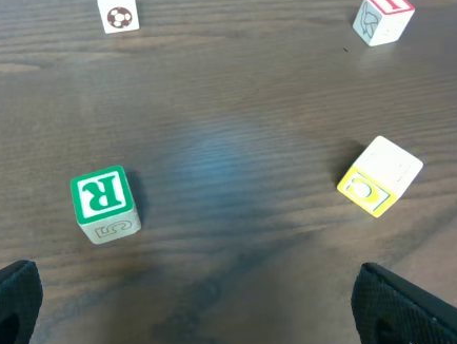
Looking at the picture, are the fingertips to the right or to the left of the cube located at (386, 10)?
Left.

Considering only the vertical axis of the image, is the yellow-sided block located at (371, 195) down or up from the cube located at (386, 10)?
Down.

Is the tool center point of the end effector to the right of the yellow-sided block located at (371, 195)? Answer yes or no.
No.

